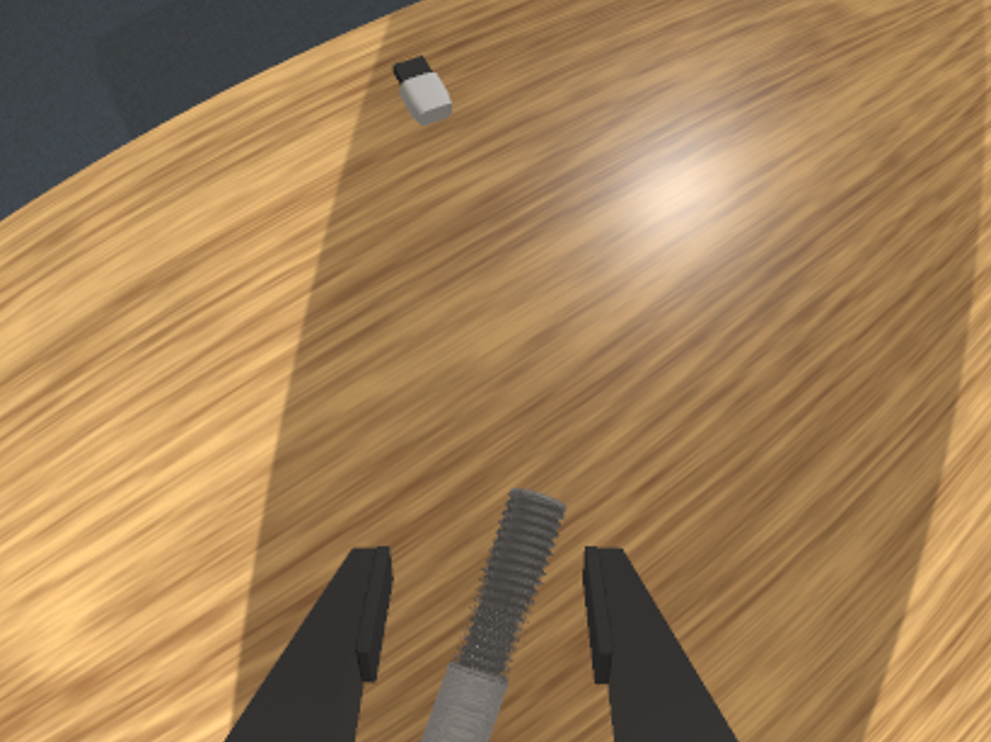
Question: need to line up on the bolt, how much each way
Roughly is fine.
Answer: Left: 1cm / down: 9cm.

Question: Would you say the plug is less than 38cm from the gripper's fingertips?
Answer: Yes.

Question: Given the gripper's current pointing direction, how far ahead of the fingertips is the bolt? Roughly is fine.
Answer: 4cm.

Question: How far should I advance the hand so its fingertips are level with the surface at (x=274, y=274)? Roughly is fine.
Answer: 15cm.

